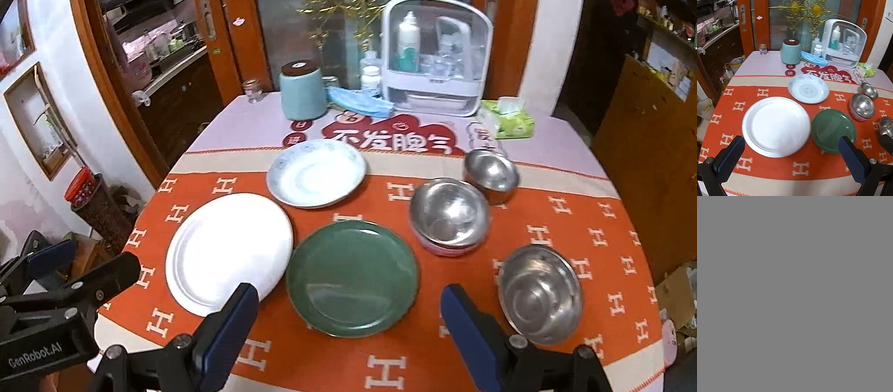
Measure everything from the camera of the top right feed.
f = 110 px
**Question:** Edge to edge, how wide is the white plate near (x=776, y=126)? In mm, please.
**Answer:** 230 mm.

